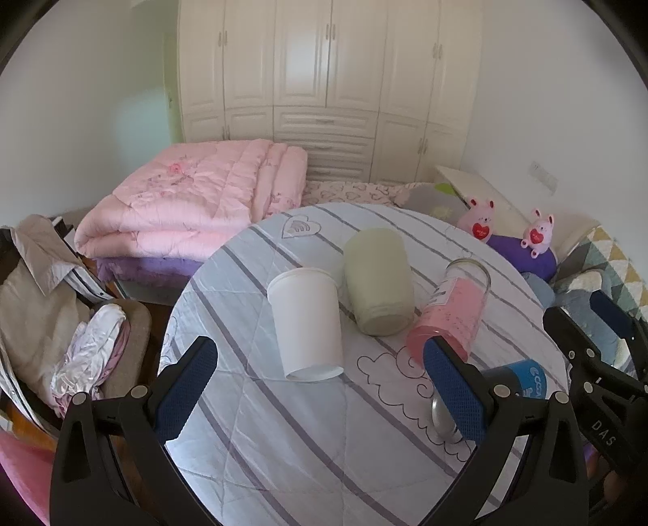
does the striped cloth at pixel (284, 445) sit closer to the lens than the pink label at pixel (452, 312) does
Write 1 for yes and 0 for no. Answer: 1
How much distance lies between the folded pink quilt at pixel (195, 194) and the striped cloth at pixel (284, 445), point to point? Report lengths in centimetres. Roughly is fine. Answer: 88 centimetres
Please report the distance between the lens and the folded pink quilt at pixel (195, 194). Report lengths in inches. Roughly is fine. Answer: 32 inches
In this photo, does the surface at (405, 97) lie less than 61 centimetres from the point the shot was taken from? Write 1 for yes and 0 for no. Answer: 0
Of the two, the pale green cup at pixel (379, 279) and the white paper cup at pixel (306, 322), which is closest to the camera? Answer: The white paper cup
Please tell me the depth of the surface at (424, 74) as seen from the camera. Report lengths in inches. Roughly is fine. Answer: 52 inches
